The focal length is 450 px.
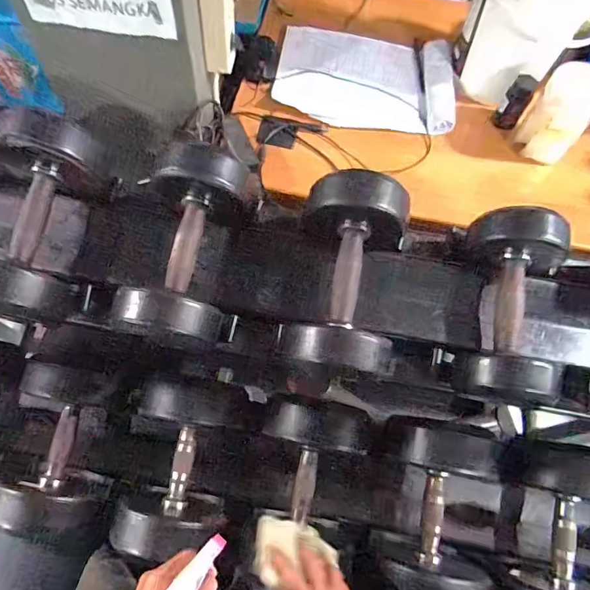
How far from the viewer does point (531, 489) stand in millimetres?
809

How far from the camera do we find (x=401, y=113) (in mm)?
886

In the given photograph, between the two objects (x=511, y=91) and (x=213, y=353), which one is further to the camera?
(x=511, y=91)

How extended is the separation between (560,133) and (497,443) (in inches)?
21.03

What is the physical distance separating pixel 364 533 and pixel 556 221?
60.1 centimetres

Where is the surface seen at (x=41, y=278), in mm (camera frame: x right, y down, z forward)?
(-324, -20, 560)

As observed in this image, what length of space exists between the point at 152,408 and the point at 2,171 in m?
0.438

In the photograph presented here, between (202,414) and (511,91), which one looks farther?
(511,91)

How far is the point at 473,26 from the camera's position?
32.85 inches

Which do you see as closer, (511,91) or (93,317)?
(93,317)

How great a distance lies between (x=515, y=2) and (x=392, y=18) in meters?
0.305

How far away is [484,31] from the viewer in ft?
2.698

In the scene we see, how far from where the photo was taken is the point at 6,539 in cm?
77.4

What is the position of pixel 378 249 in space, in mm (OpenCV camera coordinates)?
(120, -65, 669)

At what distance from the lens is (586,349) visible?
621 mm

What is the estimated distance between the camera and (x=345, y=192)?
0.568 m

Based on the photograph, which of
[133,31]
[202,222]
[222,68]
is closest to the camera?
[202,222]

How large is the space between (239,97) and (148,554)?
0.813 metres

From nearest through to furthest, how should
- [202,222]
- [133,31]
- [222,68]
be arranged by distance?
[202,222], [133,31], [222,68]

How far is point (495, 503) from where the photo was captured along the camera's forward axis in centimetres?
80.9

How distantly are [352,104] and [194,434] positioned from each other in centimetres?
68.4

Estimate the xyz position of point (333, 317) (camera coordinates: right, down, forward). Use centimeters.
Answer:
(4.8, 3.0, 57.2)

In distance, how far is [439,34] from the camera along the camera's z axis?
988 millimetres
